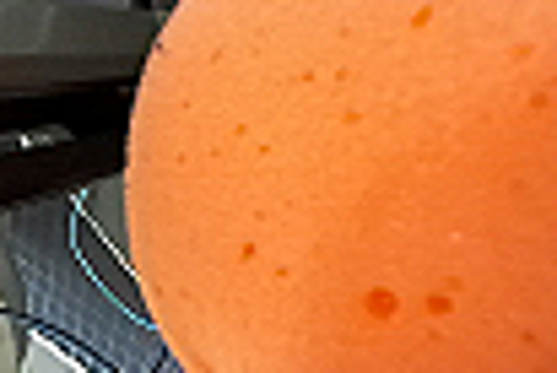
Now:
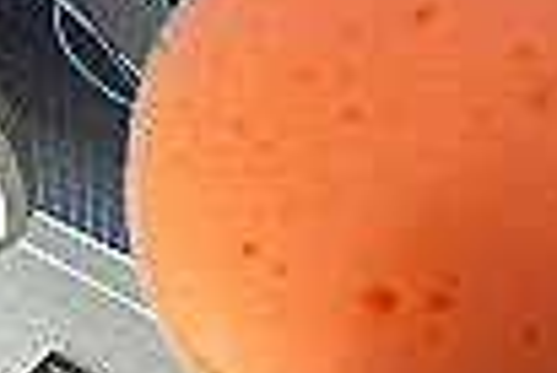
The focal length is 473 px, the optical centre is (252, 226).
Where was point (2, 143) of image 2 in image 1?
[3, 320]
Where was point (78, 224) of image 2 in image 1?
[61, 346]
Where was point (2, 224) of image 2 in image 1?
out of view
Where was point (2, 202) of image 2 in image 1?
out of view
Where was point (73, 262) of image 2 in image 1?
out of view
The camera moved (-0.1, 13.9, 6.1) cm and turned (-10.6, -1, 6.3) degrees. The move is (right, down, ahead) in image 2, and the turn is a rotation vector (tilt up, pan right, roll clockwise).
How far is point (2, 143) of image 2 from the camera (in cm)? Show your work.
In image 1: (3, 320)
Lens distortion: small
With the camera's turn undone = (3, 320) rotated by (10.6, 1, -6.3) degrees = (26, 256)
Shift in y = 256 - 143 = 113 px
Pixels from centre = 256 - 226 = 30 px
Depth = (focal length · move down - pixels from centre · move ahead) / shift = (473 · 13.9 - 30 · 6.1) / 113 = (6574.7 - 183) / 113 = 6391.7 / 113 = 56.6 cm
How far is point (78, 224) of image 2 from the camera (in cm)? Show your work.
In image 1: (61, 346)
Lens distortion: small
With the camera's turn undone = (61, 346) rotated by (10.6, 1, -6.3) degrees = (86, 275)
Shift in y = 275 - 224 = 51 px
Pixels from centre = 275 - 226 = 49 px
Depth = (focal length · move down - pixels from centre · move ahead) / shift = (473 · 13.9 - 49 · 6.1) / 51 = (6574.7 - 298.9) / 51 = 6275.8 / 51 = 123.1 cm
